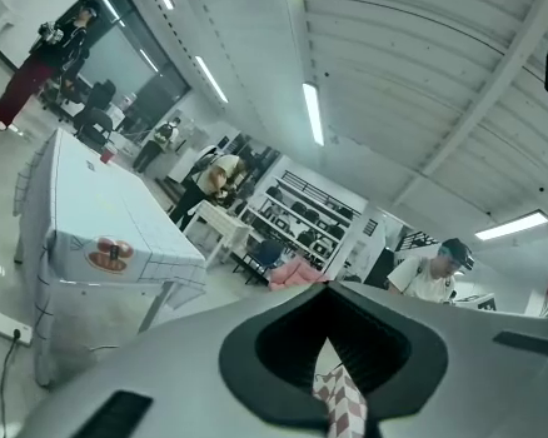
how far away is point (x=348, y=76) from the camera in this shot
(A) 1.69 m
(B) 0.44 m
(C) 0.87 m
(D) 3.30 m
A
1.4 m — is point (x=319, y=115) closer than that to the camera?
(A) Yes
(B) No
B
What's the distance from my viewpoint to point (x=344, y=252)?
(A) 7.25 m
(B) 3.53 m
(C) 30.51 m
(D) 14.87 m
B
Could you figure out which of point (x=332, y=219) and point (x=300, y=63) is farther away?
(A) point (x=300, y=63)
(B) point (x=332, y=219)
B
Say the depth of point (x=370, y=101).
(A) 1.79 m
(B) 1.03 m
A
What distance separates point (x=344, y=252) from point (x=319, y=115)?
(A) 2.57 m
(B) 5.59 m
A
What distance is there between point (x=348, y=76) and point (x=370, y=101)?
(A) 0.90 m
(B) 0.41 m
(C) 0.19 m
B
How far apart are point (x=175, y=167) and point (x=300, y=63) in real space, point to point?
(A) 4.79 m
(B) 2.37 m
A
